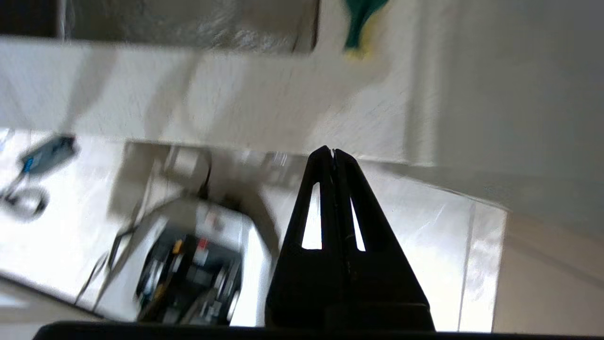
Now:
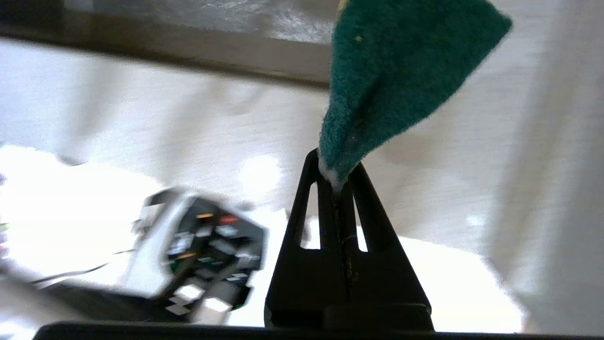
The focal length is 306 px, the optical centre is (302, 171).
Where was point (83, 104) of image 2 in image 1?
[69, 86]
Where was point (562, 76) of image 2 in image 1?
[426, 32]
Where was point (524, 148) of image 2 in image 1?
[412, 83]
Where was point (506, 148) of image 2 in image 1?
[400, 85]
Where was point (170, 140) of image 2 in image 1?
[146, 107]
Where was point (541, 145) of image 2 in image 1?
[422, 79]
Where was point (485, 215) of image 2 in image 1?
[394, 135]
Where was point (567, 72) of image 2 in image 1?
[428, 30]
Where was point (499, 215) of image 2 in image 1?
[404, 133]
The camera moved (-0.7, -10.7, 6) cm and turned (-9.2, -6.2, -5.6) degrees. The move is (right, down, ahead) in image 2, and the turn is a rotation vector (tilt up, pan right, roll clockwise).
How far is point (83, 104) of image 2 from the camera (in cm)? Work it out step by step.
Same point in image 1: (69, 86)
Lens distortion: small
Corrected for the turn = (69, 86) rotated by (9.2, 6.2, 5.6) degrees = (116, 17)
Shift in y = 17 − 104 = -87 px
Pixels from centre = 17 − 171 = -154 px
Depth = (focal length × move down − pixels from centre × move ahead) / shift = (306 × (-10.7) − (-154) × 6) / (-87) = (-3274.2 − (-924)) / (-87) = -2350.2 / (-87) = 27.0 cm
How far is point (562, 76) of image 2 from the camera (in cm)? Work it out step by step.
Same point in image 1: (426, 32)
Lens distortion: small
Corrected for the turn = (426, 32) rotated by (9.2, 6.2, 5.6) degrees = (498, -26)
Shift in y = -26 − 76 = -102 px
Pixels from centre = -26 − 171 = -197 px
Depth = (focal length × move down − pixels from centre × move ahead) / shift = (306 × (-10.7) − (-197) × 6) / (-102) = (-3274.2 − (-1182)) / (-102) = -2092.2 / (-102) = 20.5 cm
